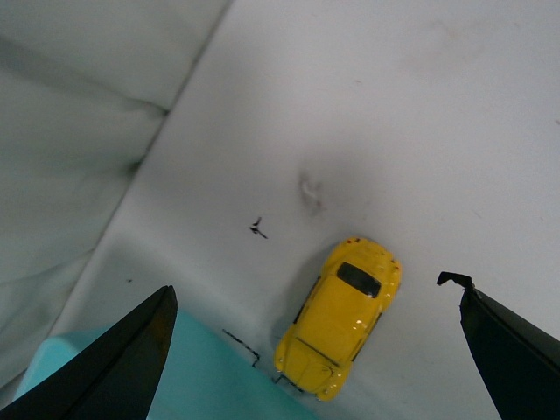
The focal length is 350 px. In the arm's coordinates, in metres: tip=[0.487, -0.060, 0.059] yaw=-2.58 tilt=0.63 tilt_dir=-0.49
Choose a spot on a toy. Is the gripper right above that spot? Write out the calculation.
Toy: pixel (340, 328)
Going straight down, the gripper lands at: (356, 255)
Offset right in the image ≈ -0.006 m
Offset up in the image ≈ -0.040 m
Image right, in the arm's axes = (cos(yaw), sin(yaw)) = (cos(-2.58), sin(-2.58)) = (-0.846, -0.533)
Image up, in the arm's axes = (-sin(yaw), cos(yaw)) = (0.533, -0.846)
Move = offset right * image right + offset up * image up = -0.006 * (-0.846, -0.533) + (-0.040) * (0.533, -0.846) = (-0.016, 0.037) m
Goal = tip + move = (0.487, -0.060) + (-0.016, 0.037) = (0.471, -0.023) m
Length of the move = sqrt((-0.016)^2 + 0.037^2) = 0.040 m
Lined up (within 0.02 m)? 0.040 >= 0.02, so no
